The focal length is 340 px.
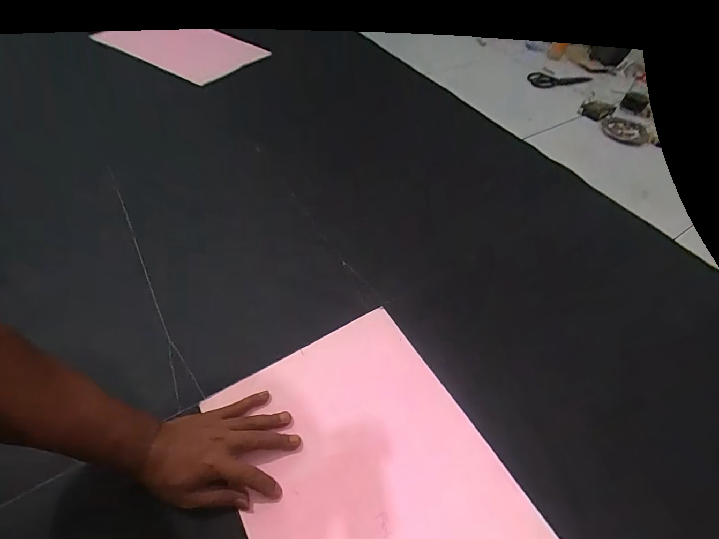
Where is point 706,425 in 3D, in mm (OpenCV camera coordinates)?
(614, 275, 606)

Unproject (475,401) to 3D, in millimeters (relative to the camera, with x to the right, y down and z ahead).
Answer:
(229, 261, 679)

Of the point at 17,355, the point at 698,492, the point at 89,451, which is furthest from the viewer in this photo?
the point at 698,492

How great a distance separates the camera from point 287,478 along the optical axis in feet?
1.315

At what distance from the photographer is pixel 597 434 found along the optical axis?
0.650 meters

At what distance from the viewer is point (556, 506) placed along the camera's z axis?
63.4 cm

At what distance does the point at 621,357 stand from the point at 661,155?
21.99 inches

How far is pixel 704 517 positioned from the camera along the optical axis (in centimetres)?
57.4

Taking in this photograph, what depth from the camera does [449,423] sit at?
448 mm

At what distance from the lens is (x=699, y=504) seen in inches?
22.90

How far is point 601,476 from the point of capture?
2.082ft

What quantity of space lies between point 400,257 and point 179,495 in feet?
1.252

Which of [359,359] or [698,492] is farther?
[698,492]

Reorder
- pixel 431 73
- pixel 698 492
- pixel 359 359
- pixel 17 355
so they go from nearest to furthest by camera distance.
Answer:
pixel 17 355 → pixel 359 359 → pixel 698 492 → pixel 431 73

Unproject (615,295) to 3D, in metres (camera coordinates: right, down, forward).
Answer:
(0.466, 0.047, 0.625)

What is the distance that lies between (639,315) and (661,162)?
1.535ft

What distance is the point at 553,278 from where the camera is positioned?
0.614 m

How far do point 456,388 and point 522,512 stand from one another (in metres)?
0.298

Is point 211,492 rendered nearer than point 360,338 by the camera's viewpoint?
Yes

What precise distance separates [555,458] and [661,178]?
688 mm

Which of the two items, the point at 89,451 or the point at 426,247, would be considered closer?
the point at 89,451

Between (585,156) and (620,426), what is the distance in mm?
613

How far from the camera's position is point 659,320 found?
624 mm
